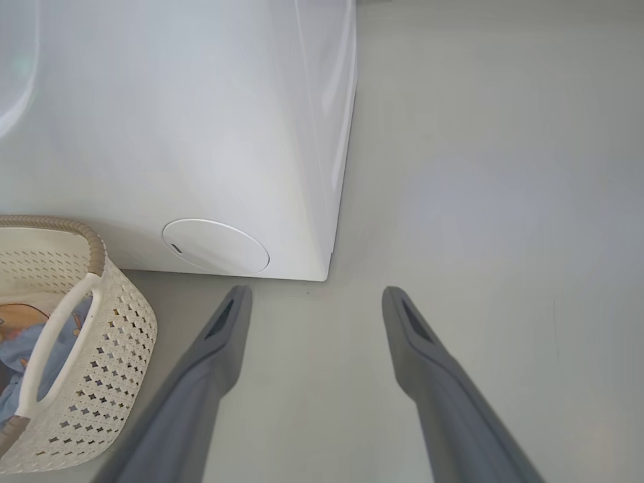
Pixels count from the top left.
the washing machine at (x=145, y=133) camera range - 20 cm
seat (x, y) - not in frame
